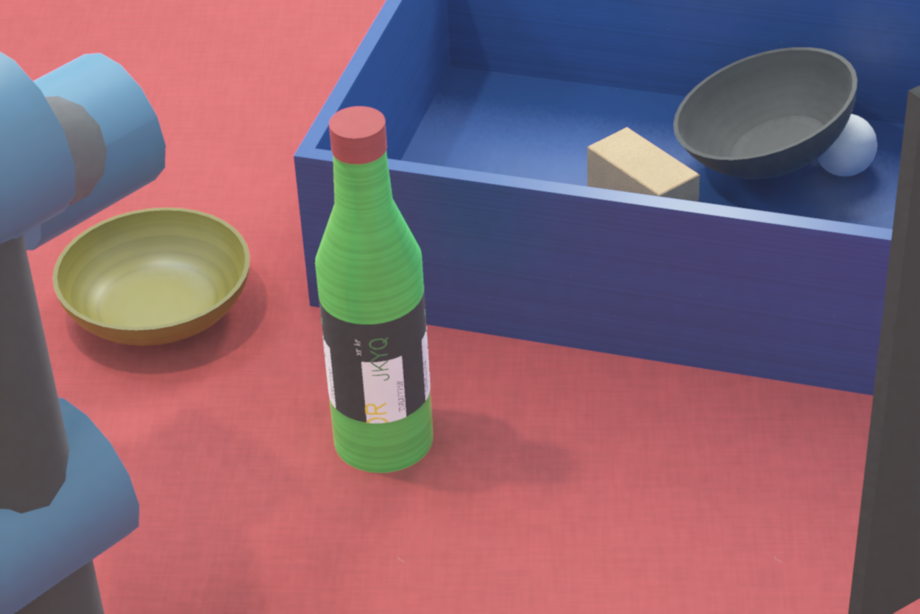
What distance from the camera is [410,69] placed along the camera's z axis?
1.480m

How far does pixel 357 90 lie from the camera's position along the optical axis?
1370 millimetres

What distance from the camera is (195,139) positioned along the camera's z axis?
1.527 m

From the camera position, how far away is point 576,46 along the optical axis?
154.0 cm

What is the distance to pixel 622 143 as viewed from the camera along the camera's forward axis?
1417 millimetres

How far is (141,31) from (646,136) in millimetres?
416

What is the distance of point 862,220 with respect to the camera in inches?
55.82

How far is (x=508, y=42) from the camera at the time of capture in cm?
155.5

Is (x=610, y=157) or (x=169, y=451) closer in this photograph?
(x=169, y=451)

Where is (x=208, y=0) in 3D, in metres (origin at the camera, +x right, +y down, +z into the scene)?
(-0.200, -0.243, 1.676)

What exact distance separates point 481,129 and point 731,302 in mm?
312

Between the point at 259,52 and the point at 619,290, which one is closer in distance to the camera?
the point at 619,290

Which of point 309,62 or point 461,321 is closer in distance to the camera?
point 461,321

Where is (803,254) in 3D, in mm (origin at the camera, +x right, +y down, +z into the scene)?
(201, -31, 1235)

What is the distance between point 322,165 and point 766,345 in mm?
293

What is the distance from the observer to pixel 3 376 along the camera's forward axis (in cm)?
89.1

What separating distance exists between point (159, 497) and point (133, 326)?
0.513 ft

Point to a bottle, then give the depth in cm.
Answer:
(372, 307), 117.1 cm

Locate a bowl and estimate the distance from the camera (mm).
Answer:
(152, 275), 1400 mm
